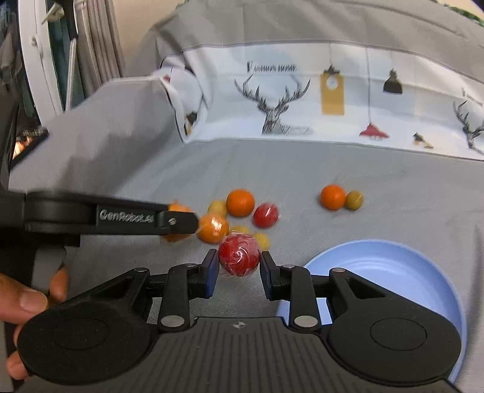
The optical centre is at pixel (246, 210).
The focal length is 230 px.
Prompt: Give the yellow-green ball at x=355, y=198's coordinates in the camera frame, in cm, with axes x right, y up, z backward.
Response: 16.1, 0.5, -28.8

